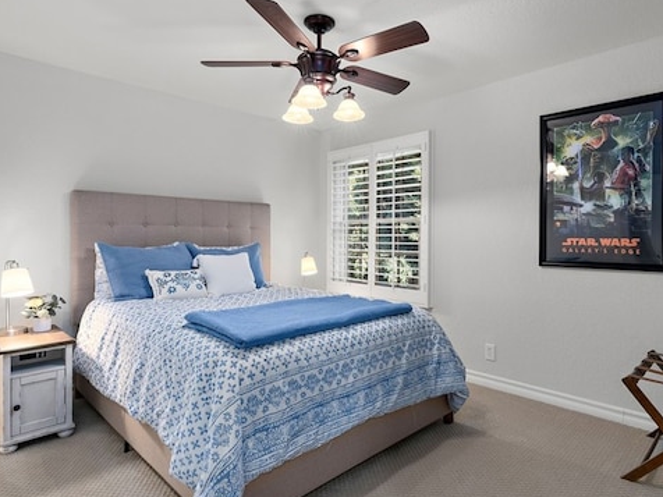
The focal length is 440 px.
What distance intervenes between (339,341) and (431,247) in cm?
197

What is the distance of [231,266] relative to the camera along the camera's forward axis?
3.60 m

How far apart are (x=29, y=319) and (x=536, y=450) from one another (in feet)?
11.0

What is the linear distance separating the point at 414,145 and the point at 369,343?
2.29 m

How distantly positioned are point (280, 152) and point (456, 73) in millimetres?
2097

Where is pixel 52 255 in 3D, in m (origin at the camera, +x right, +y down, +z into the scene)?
(-2.03, 0.05, 3.34)

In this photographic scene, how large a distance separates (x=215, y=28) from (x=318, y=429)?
231cm

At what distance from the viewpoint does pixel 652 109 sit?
105 inches

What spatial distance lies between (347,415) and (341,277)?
2.72 metres

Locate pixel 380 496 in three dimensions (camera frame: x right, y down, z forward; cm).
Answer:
(24, 119, 216)

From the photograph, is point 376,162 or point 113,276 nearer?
point 113,276

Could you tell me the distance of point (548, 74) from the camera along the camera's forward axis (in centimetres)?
316

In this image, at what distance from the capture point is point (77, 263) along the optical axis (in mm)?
3370

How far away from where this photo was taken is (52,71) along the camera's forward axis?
3.31m

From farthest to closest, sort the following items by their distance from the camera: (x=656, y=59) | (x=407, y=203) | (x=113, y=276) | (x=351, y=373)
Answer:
(x=407, y=203) → (x=113, y=276) → (x=656, y=59) → (x=351, y=373)

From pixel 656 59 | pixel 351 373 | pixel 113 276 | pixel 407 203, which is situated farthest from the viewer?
pixel 407 203

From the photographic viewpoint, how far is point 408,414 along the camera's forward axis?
8.55ft

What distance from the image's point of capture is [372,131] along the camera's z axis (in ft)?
14.7

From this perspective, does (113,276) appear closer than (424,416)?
No

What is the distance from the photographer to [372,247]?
446cm

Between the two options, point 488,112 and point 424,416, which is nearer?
point 424,416

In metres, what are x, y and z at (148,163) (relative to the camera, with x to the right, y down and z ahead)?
(-1.54, -0.72, 3.81)

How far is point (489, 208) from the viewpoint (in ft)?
11.6
